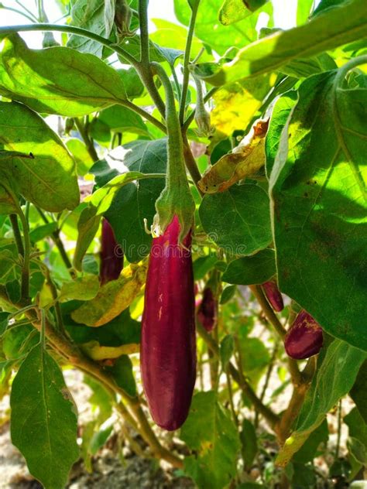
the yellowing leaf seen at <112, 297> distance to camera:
66.9cm
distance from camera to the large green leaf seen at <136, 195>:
64.8cm
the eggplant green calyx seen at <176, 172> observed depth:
56.2cm
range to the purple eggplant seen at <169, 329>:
57.8cm
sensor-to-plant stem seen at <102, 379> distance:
75.4cm
